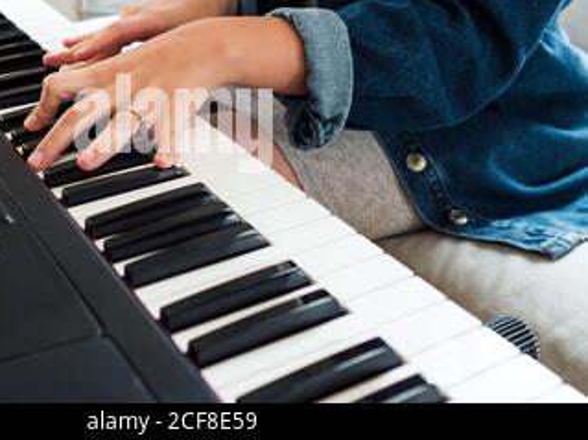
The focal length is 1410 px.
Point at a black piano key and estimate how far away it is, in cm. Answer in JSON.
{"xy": [329, 374], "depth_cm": 74.1}
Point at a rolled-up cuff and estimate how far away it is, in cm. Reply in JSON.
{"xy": [319, 78], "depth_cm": 93.2}
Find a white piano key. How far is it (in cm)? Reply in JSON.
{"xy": [332, 284], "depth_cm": 80.7}
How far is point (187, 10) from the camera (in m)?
1.121
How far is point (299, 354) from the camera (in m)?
0.759
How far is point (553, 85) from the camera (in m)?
1.100
